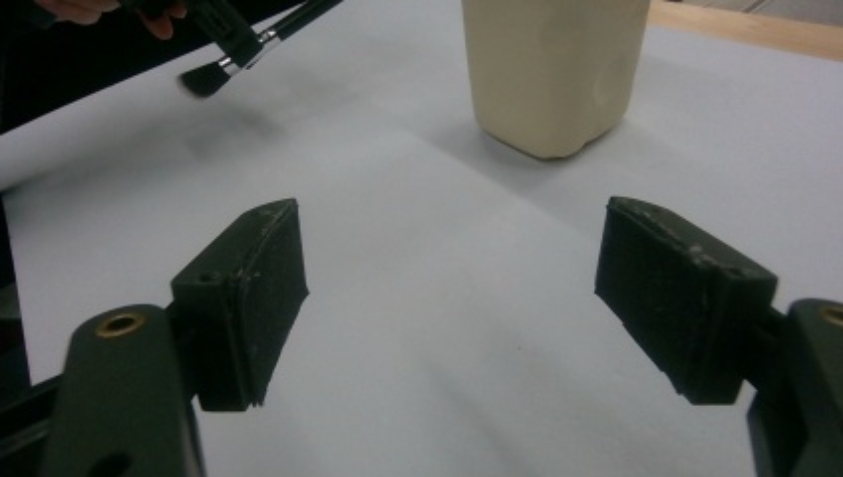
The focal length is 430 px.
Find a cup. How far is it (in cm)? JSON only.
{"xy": [551, 68], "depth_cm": 22.3}
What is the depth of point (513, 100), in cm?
25.2
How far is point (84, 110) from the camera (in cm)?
45.2
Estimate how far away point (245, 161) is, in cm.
33.3
